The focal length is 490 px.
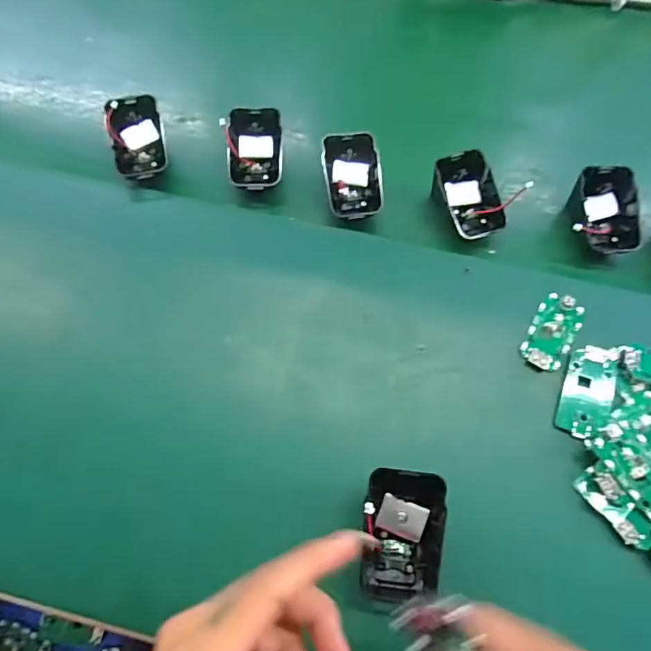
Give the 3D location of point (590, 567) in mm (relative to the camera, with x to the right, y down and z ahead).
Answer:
(161, 147, 296)

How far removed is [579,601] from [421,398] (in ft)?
0.49

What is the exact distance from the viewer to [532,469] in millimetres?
315

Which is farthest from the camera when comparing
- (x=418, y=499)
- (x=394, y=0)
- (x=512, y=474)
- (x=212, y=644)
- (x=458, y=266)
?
(x=394, y=0)

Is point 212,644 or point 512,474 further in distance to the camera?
point 512,474

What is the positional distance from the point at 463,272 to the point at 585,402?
125 millimetres

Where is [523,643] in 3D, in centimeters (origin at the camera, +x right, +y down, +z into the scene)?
(8.1, 13.0, 19.9)

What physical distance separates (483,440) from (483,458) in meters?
0.01

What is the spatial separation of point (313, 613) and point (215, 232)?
0.30 m

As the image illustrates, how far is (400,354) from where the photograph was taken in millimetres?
344

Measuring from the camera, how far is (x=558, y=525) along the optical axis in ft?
1.00

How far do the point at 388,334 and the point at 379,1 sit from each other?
1.641 feet

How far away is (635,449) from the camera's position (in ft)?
1.00

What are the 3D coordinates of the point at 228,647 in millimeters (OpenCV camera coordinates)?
(-36, 120, 181)

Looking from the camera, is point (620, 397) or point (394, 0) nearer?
point (620, 397)

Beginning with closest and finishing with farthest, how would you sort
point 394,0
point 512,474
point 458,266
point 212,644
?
1. point 212,644
2. point 512,474
3. point 458,266
4. point 394,0

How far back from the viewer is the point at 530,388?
0.33m

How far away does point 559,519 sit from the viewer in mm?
304

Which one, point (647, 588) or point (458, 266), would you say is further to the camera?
point (458, 266)

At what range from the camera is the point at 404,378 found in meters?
0.34

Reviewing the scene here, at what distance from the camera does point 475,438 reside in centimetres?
31.9

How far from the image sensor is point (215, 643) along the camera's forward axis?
0.18m

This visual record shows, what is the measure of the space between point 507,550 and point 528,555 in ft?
0.04
